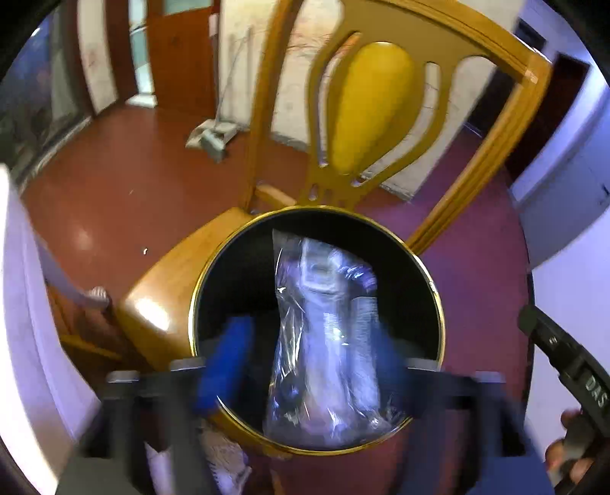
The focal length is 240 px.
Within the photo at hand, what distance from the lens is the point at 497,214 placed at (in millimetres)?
1470

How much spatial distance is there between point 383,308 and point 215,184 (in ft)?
3.594

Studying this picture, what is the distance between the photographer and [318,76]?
28.5 centimetres

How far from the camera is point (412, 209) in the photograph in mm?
1244

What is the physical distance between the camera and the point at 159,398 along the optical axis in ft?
0.171

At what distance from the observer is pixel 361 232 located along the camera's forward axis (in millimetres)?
256

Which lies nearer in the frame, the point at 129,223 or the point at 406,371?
the point at 406,371

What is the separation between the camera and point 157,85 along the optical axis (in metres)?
1.229

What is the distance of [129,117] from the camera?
137.8 cm

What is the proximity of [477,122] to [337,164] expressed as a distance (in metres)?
3.501

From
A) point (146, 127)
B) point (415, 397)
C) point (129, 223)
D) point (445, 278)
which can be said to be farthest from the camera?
point (146, 127)

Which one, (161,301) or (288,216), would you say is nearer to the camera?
(288,216)

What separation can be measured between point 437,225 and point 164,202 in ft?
3.855

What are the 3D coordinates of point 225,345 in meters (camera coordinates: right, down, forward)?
(-0.032, 0.036, 0.088)

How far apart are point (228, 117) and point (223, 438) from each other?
1662 millimetres

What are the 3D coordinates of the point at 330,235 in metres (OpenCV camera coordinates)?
(0.031, -0.026, 0.268)

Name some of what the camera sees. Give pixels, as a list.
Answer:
- clear plastic wrapper (324, 343)

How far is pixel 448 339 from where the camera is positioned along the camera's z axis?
90.7 centimetres
